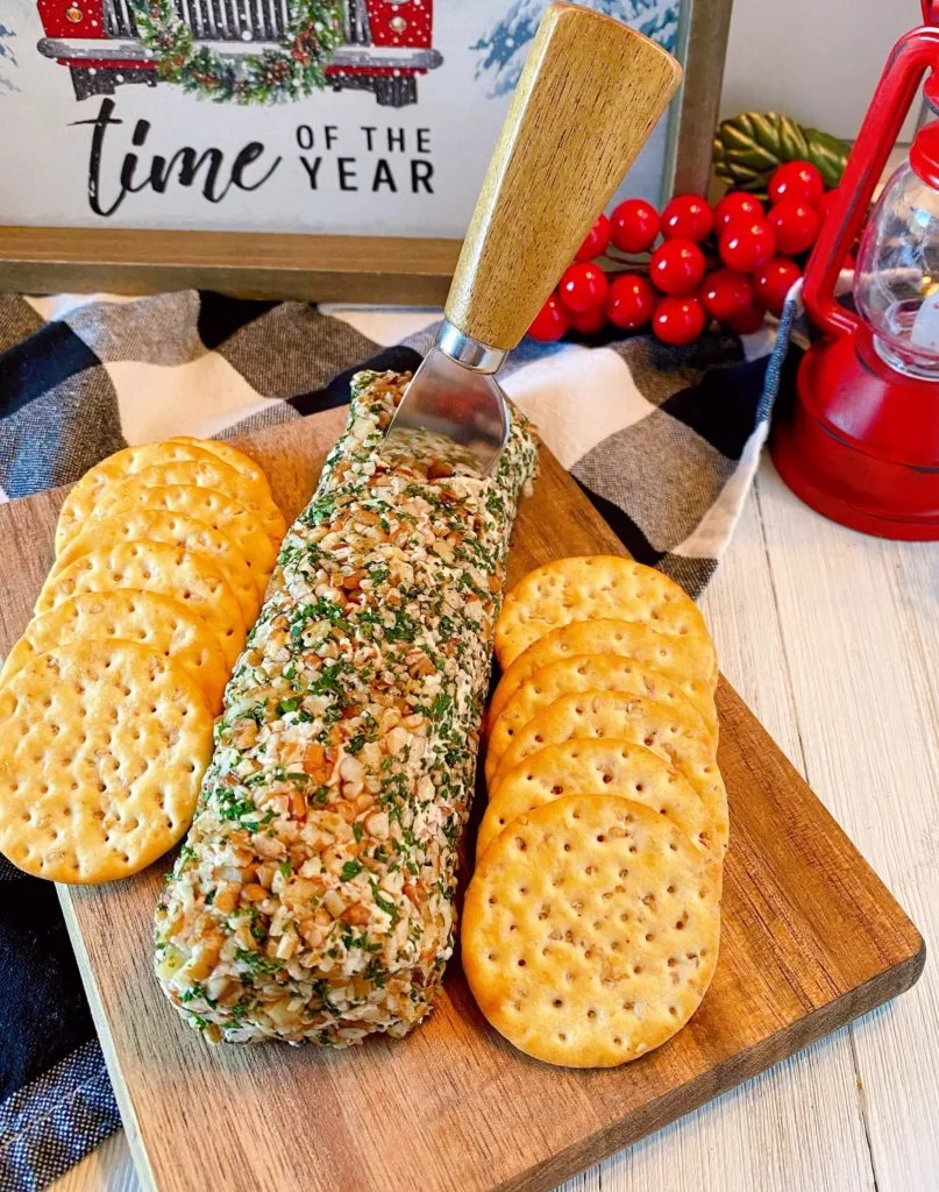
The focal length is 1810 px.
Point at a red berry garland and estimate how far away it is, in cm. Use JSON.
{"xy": [691, 263], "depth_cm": 58.4}
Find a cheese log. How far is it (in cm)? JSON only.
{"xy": [347, 754], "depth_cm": 41.8}
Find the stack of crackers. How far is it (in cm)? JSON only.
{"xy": [598, 816], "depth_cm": 43.7}
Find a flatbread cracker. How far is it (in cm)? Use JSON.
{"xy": [590, 931], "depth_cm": 42.8}
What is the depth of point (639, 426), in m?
0.587
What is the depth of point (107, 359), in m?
0.603
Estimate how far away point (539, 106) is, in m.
0.418
